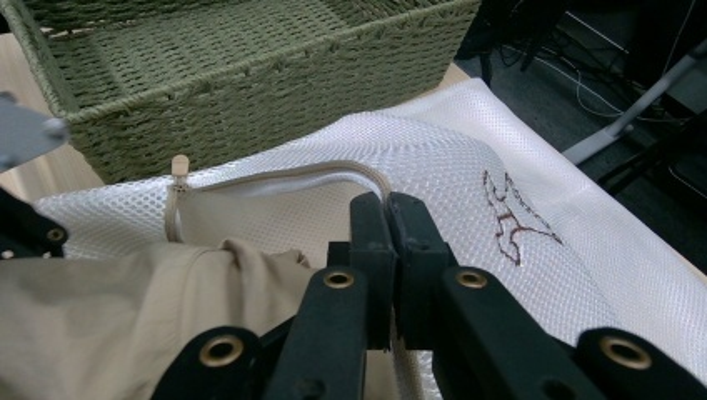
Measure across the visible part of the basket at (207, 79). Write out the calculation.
Actual size ~ 34.5 cm
Edge pixels: (42, 91), (424, 91)
Apparent size = 424 - 42 = 382 px
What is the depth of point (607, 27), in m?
1.812
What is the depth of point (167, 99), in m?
0.229
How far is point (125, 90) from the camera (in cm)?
36.8
